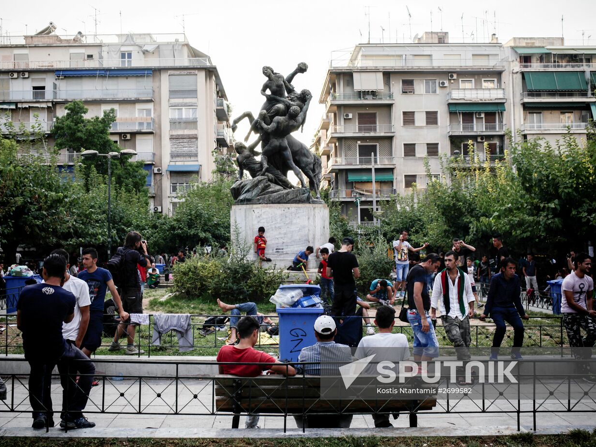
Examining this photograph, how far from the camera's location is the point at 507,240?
23.9m

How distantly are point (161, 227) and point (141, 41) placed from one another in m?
26.0

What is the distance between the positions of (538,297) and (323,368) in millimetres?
13481

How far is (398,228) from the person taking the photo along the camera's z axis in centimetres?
3661

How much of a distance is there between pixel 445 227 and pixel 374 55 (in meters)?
29.0

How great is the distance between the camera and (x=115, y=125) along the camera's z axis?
51.4 m

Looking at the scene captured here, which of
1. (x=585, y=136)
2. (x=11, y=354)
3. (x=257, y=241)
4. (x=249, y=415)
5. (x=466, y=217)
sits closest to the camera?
(x=249, y=415)

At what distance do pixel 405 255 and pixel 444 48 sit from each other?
41006 millimetres

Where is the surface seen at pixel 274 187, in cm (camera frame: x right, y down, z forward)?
(-66, -101, 1706)

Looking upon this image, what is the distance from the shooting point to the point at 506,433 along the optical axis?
18.4ft

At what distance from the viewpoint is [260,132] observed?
17184 millimetres

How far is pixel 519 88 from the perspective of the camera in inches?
2014

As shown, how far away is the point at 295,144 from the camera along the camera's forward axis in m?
17.7

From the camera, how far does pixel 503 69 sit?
50930mm

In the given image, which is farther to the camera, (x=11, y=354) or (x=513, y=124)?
(x=513, y=124)

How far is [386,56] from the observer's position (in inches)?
2049

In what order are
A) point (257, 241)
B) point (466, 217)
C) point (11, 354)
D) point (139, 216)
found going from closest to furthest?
point (11, 354)
point (257, 241)
point (466, 217)
point (139, 216)

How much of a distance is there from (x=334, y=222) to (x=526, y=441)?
2361 cm

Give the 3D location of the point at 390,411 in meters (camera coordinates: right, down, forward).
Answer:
(0.87, 1.76, 5.67)

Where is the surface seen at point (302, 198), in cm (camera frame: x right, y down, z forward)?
(13, -69, 1688)

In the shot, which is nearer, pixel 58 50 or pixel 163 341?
pixel 163 341

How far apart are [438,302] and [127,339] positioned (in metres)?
4.79

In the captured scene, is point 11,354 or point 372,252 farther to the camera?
point 372,252
